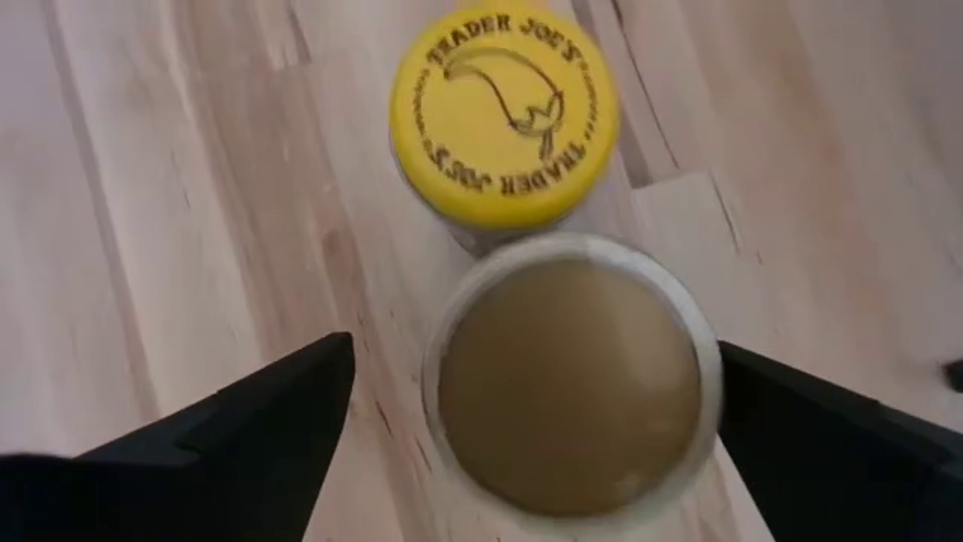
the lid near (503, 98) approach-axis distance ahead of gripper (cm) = 0.8
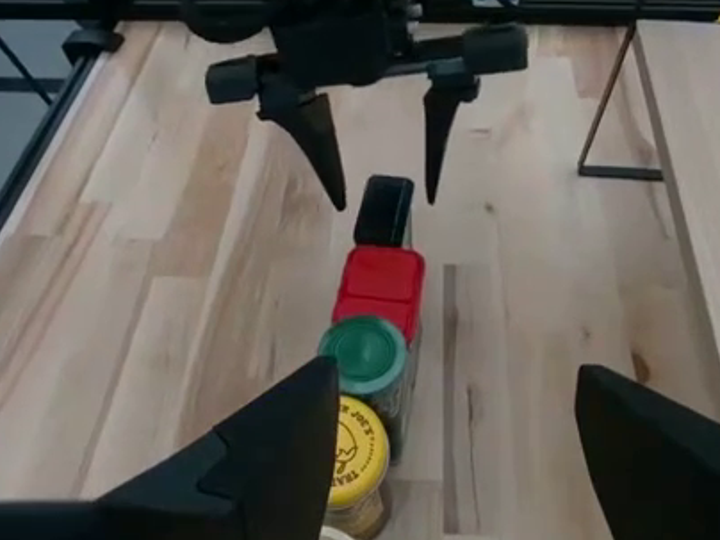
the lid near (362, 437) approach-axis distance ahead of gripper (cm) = 12.3
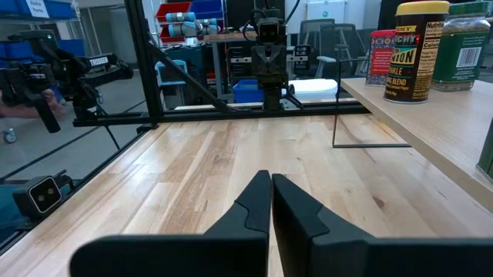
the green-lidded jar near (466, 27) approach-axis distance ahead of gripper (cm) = 24.0
